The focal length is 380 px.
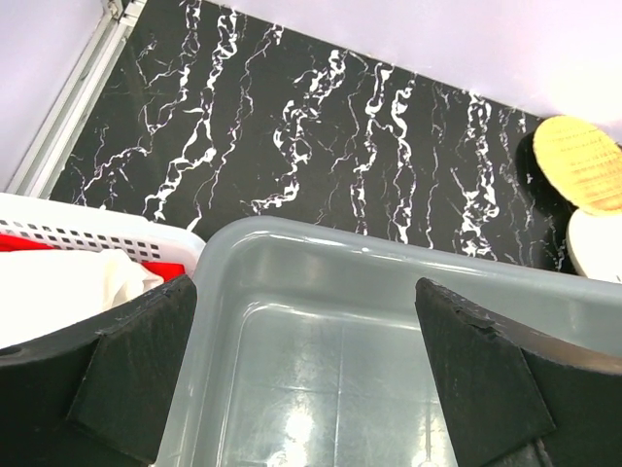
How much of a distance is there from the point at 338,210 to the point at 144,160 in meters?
0.234

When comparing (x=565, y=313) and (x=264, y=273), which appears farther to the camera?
(x=565, y=313)

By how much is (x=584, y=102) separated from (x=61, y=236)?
0.721 meters

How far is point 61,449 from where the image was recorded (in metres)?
0.071

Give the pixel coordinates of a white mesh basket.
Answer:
(96, 231)

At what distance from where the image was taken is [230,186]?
1.457ft

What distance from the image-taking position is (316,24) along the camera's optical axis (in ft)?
1.778

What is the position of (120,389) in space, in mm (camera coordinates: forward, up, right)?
(89, -36, -45)

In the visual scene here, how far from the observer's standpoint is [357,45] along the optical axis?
0.561 metres

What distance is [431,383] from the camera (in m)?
0.418

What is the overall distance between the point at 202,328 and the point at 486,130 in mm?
529

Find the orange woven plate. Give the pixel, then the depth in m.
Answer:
[578, 165], 0.590 m

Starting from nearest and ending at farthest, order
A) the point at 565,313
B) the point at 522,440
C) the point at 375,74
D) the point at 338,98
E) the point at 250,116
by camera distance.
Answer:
the point at 522,440
the point at 565,313
the point at 250,116
the point at 338,98
the point at 375,74

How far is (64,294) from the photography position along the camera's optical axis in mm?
272

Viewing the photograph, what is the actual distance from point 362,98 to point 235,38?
196 millimetres

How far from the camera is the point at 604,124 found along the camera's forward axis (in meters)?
0.620

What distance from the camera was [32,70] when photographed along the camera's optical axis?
0.416 meters

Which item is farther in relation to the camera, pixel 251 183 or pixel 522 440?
pixel 251 183

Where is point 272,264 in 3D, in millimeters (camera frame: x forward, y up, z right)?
(315, -23, -33)

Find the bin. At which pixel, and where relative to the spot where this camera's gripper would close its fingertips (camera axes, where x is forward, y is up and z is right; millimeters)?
[370,256], offset (148, 4, 48)
